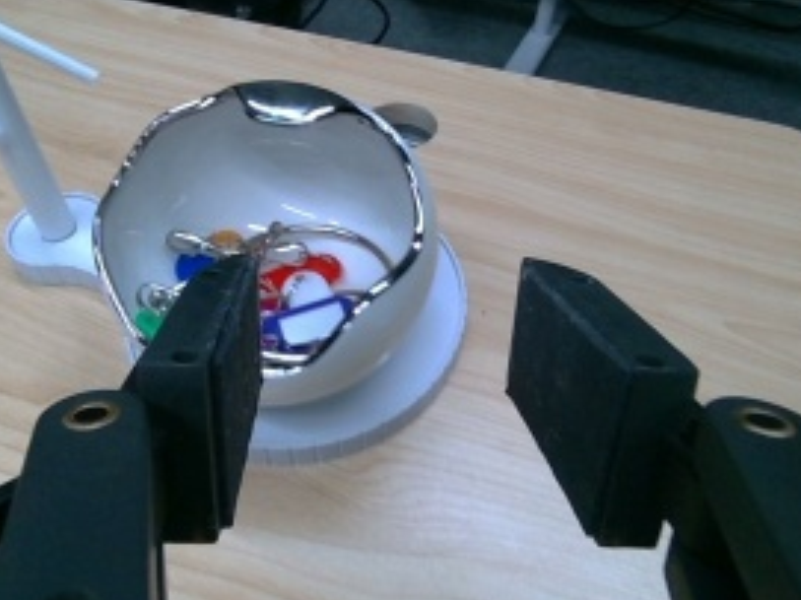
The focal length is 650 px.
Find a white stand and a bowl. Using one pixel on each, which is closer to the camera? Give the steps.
White stand: pixel (51, 229), depth: about 34.7 cm
Bowl: pixel (270, 172), depth: about 31.1 cm
Compare the depths: 31.1 < 34.7
Closer: bowl
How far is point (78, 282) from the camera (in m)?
0.346
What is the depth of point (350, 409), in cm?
27.6
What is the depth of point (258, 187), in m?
0.315
